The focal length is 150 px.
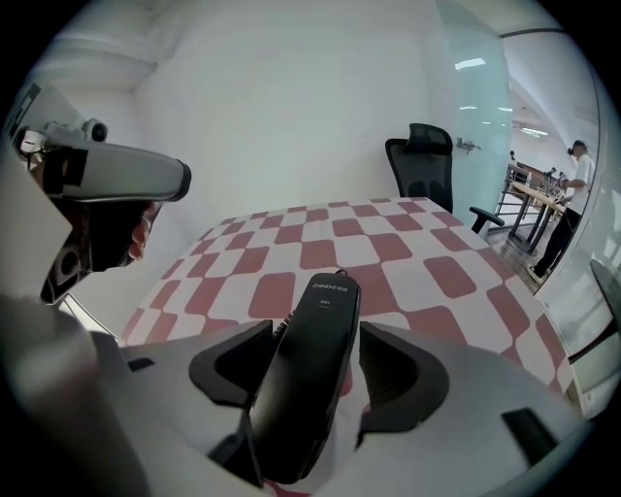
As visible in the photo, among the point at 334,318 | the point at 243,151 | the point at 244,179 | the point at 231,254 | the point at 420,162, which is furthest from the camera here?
the point at 244,179

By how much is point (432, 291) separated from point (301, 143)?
0.970 m

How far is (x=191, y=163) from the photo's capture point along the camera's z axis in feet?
2.635

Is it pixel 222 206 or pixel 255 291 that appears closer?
pixel 255 291

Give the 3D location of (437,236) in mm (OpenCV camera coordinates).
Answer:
(266, -28, 256)

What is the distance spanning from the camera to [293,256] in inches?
10.83

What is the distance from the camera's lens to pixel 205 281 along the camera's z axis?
25.4 cm

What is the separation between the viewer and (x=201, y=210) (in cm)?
102.6

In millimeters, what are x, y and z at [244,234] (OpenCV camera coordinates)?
(-193, -42, 392)

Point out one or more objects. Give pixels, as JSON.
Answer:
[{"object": "black telephone handset", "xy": [310, 369]}]

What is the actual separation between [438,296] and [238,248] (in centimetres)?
40.1

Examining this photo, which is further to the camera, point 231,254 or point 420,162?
point 420,162

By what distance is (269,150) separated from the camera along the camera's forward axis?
80.5cm

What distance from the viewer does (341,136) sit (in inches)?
29.81

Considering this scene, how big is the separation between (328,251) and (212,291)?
224mm

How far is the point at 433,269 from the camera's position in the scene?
0.195 metres

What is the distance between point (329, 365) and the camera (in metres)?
0.093

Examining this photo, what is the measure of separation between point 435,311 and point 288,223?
0.365 m
